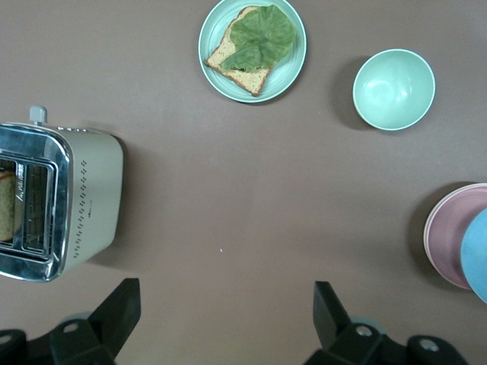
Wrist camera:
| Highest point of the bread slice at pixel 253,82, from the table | 1 inch |
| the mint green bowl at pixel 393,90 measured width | 5 inches |
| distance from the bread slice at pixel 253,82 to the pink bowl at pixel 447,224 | 17 inches |
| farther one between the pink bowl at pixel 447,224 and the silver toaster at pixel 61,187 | the pink bowl |
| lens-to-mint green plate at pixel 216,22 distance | 22 inches |
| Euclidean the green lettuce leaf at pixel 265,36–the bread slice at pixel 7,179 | 19 inches |
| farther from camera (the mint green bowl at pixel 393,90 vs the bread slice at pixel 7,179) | the mint green bowl |
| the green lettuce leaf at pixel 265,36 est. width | 4 inches |
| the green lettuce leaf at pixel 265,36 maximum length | 6 inches |
